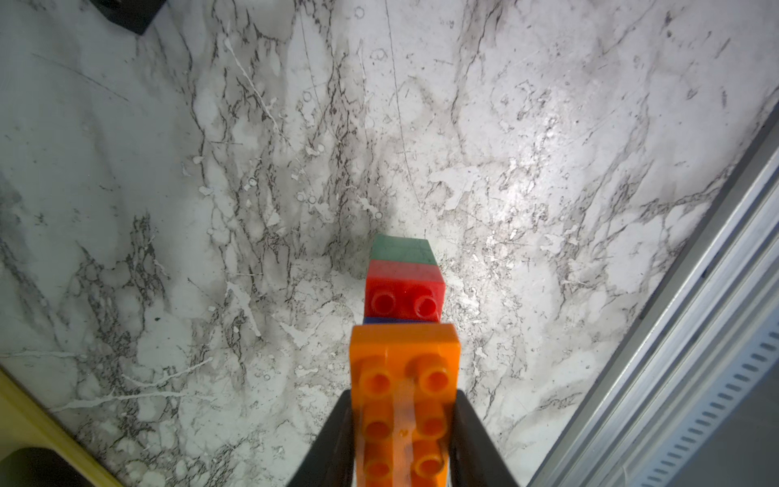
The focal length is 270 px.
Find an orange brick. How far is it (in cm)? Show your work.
Pixel: (404, 359)
Opposite edges: (351, 405), (453, 405)
Apparent size = 453 - 351 = 102 px
Real size ≈ 3.0 cm
Depth = focal length · real size / apparent size = 270 · 3.0 / 102 = 7.9 cm
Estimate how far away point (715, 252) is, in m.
0.21
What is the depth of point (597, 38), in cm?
16.3
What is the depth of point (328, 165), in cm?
17.5
